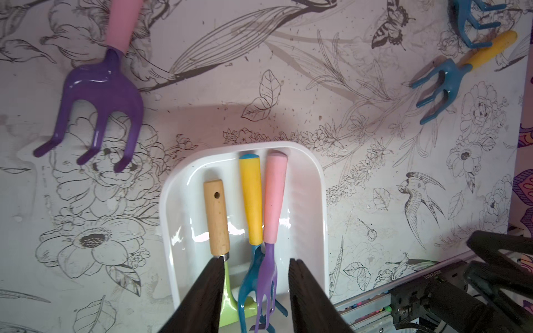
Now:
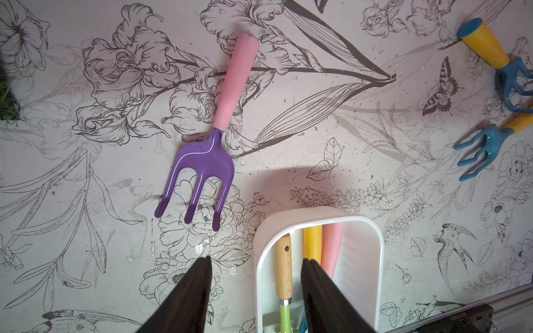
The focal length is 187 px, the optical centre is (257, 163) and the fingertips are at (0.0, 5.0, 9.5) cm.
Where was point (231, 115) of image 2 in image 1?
[132, 36]
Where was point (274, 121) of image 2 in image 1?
[192, 47]
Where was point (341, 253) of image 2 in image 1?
[291, 204]
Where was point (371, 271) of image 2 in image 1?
[315, 215]
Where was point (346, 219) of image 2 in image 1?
[275, 144]
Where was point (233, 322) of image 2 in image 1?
[166, 292]
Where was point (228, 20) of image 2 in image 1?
out of view
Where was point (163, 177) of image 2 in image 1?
[52, 114]
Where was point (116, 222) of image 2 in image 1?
out of view
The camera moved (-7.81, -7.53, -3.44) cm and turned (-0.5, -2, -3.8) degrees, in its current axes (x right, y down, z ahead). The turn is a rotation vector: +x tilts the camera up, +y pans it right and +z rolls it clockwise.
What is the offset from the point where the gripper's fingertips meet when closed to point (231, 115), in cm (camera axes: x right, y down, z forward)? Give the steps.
Match in image 1: (132, 36)
Lens distortion: small
With the camera's turn undone = (132, 36) rotated by (0.5, 2, 3.8) degrees = (149, 29)
Disparity in y = 29 − 115 = -86 px
Pixels from centre = 29 − 163 = -134 px
Depth = (focal length × move down − pixels from centre × move ahead) ÷ disparity = (187 × (-7.53) − (-134) × (-3.44)) ÷ (-86) = (-1408.11 − 460.96) ÷ (-86) = -1869.07 ÷ (-86) = 21.7 cm
Right of the camera ≈ -3.1 cm
Down from the camera ≈ -5.2 cm
Offset = (right, down, depth) − fingertips = (-3.1, -5.2, 21.7) − (0.0, 5.0, 9.5) = (-3.1, -10.2, 12.2) cm
Between the fingers? no
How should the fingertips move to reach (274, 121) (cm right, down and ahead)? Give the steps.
Match in image 1: (192, 47)
Lens distortion: small
With the camera's turn undone = (192, 47) rotated by (0.5, 2, 3.8) degrees = (207, 42)
Disparity in y = 42 − 121 = -79 px
Pixels from centre = 42 − 163 = -121 px
Depth = (focal length × move down − pixels from centre × move ahead) ÷ disparity = (187 × (-7.53) − (-121) × (-3.44)) ÷ (-79) = (-1408.11 − 416.24) ÷ (-79) = -1824.35 ÷ (-79) = 23.1 cm
Right of the camera ≈ 2.0 cm
Down from the camera ≈ -4.9 cm
Offset = (right, down, depth) − fingertips = (2.0, -4.9, 23.1) − (0.0, 5.0, 9.5) = (2.0, -9.9, 13.6) cm
Between the fingers? no
